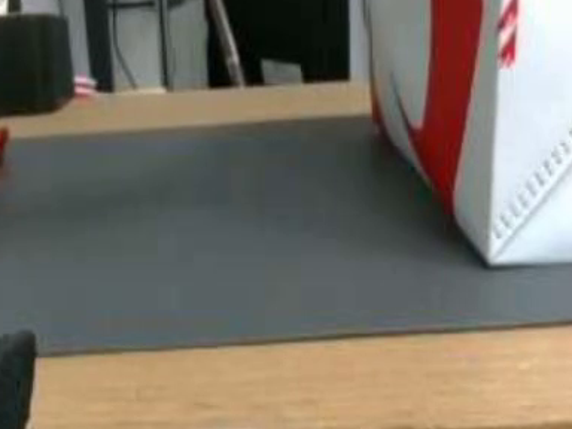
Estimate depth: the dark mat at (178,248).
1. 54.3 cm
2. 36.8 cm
2
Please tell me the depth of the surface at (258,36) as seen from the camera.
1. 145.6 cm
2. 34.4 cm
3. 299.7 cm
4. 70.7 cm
3
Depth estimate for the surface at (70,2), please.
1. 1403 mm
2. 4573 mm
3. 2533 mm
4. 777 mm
1
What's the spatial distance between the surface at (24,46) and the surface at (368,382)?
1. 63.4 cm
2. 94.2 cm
1
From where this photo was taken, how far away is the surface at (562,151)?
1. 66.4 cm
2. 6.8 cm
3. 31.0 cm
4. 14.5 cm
3
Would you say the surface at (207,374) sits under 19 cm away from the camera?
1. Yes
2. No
2
